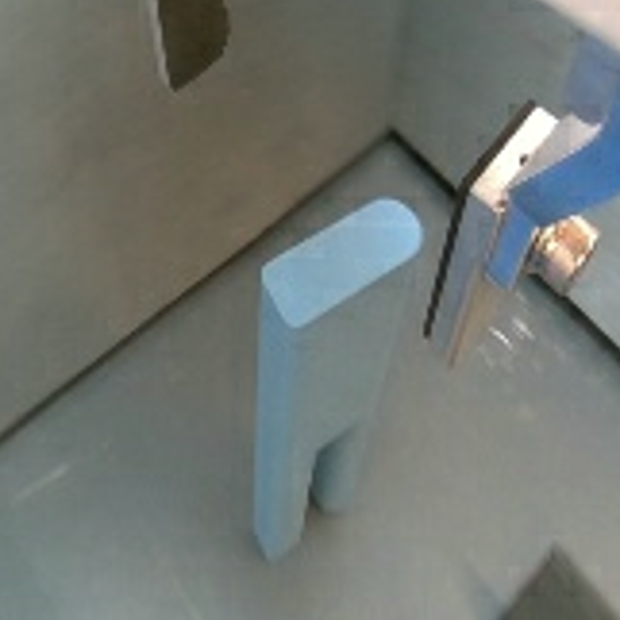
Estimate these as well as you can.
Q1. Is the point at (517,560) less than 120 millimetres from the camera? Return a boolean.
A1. false

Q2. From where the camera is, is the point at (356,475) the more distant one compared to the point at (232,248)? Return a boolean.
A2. false

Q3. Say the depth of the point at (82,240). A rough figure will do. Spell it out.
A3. three hundred eleven millimetres

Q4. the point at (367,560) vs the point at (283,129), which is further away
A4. the point at (283,129)

